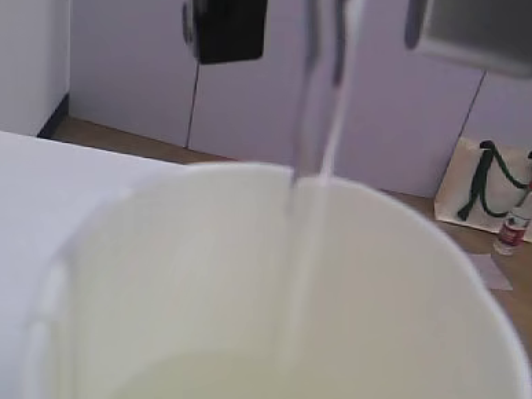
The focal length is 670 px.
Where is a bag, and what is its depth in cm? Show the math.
Location: (479, 191)
Edges: (492, 231), (512, 147)
Span in pixels = √((512 - 492)² + (231 - 147)²) = 86 px
True span ≈ 25.4 cm
Distance from the camera = focal length × true span / span in pixels = 670 × 25.4 / 86 = 197.9 cm
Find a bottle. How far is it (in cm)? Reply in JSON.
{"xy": [516, 223], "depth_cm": 201.4}
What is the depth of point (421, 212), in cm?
208.1
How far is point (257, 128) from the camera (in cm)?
202.6
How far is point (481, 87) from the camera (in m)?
1.942
